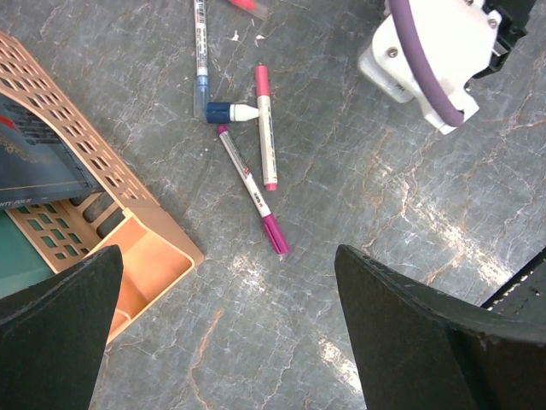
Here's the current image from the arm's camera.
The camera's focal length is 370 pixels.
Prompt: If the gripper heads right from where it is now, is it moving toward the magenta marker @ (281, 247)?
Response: yes

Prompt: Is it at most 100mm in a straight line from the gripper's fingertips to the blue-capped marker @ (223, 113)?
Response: no

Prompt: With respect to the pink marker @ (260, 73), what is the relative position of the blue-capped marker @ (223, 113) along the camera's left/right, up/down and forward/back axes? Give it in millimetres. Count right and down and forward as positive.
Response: -37, 41, -4

